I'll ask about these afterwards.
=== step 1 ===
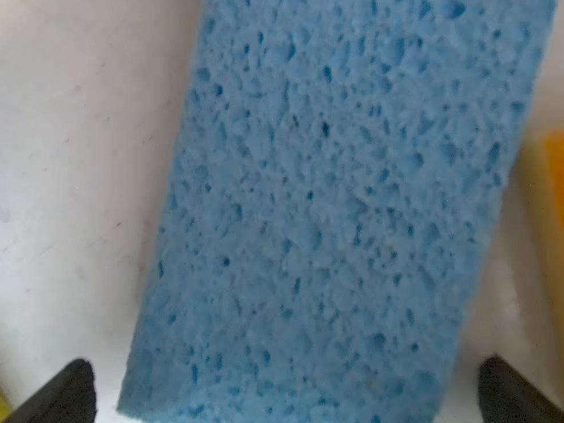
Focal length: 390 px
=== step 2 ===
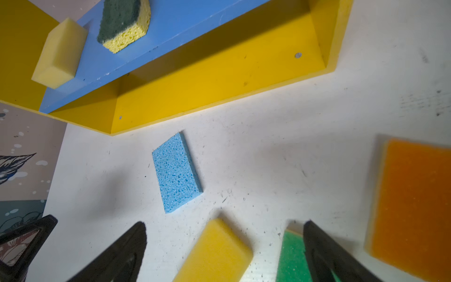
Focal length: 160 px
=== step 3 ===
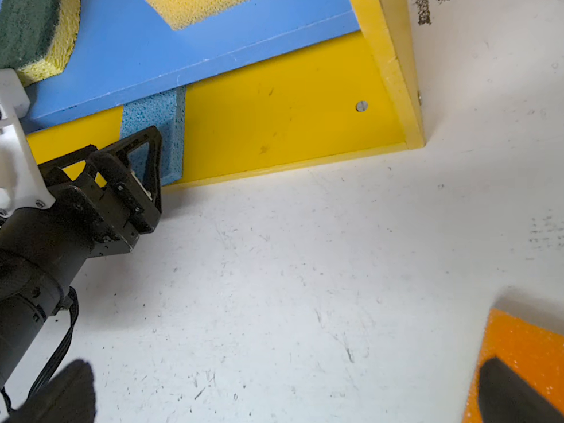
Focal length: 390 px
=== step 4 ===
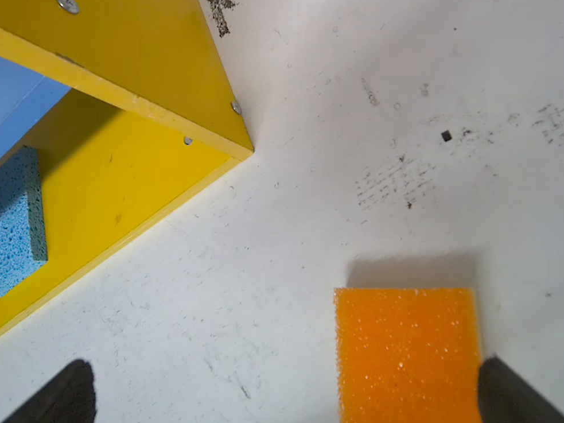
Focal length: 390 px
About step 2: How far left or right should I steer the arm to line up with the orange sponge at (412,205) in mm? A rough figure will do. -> 178mm right.
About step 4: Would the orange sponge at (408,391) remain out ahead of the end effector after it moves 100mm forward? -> No.
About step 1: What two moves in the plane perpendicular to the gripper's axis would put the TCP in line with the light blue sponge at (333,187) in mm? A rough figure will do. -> 10mm right / 43mm up.
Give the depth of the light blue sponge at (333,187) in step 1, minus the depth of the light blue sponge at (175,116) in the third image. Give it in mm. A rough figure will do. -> -293mm.
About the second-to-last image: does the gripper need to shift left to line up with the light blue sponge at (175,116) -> Yes.
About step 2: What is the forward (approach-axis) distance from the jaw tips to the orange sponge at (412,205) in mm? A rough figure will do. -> ~47mm.
